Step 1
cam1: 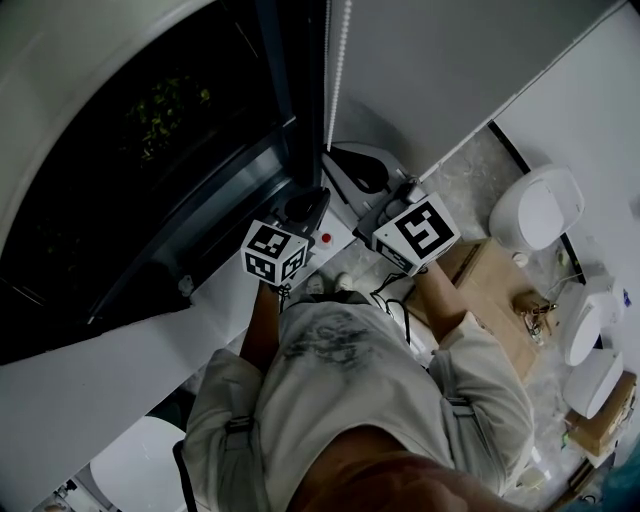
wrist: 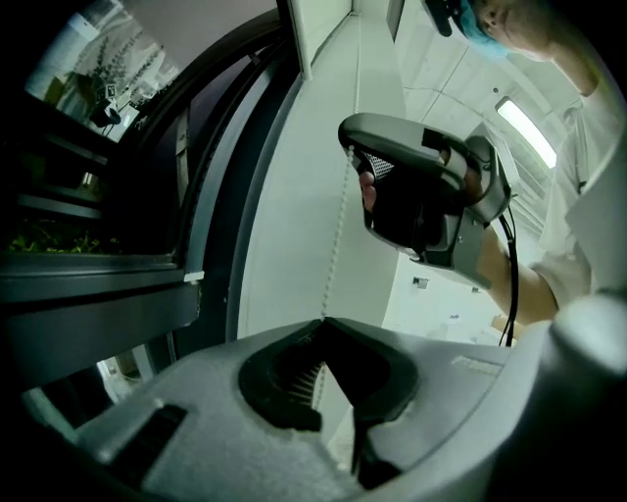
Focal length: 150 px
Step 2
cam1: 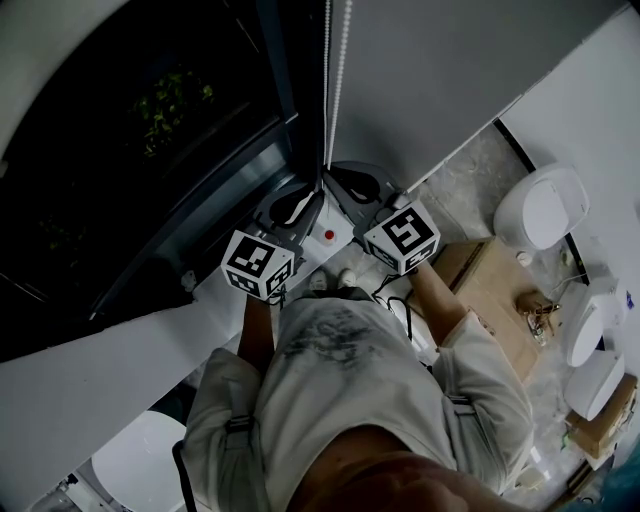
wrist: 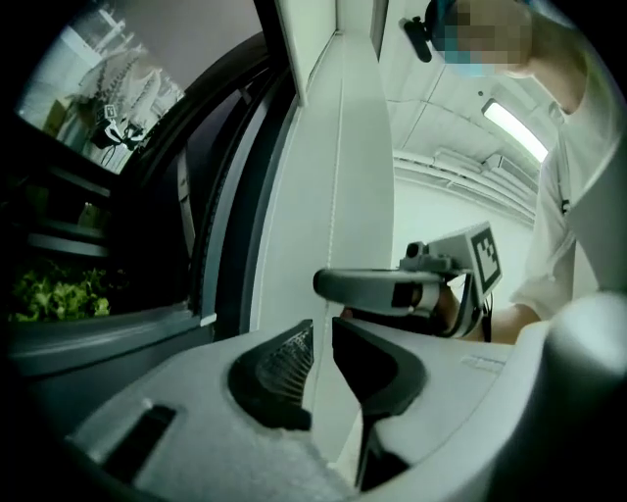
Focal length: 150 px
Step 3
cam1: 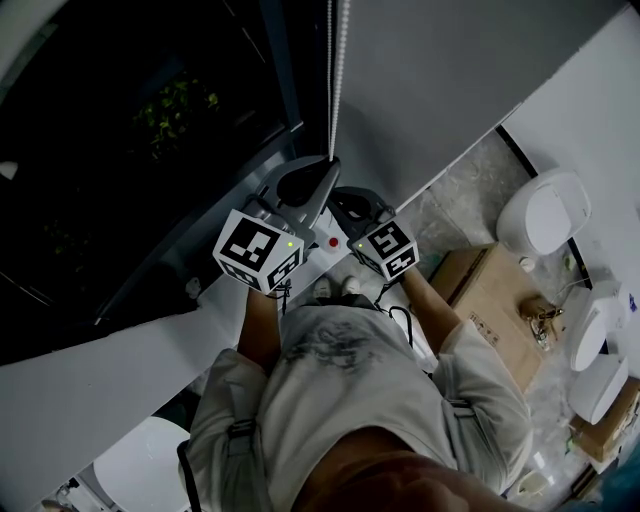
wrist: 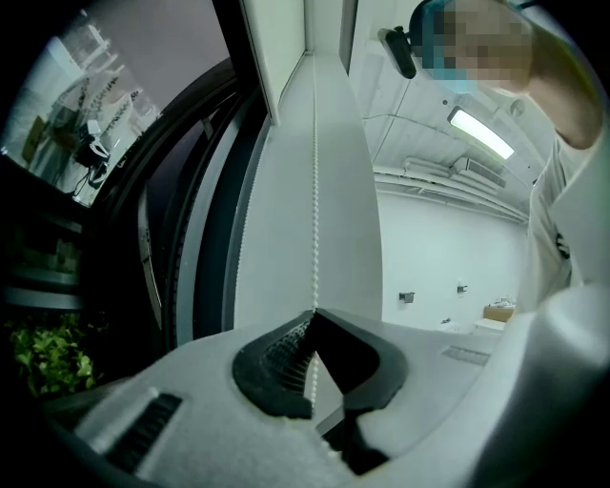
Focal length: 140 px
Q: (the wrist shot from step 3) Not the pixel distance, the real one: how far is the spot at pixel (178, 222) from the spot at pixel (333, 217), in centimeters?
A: 22.8 cm.
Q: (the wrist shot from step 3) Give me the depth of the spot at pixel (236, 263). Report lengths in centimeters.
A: 20.2 cm.
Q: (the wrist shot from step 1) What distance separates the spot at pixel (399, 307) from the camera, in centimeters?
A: 164.4 cm.
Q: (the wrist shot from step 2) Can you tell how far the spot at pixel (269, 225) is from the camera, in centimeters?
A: 25.2 cm.
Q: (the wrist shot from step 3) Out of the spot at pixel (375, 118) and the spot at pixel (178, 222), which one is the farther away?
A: The spot at pixel (375, 118).
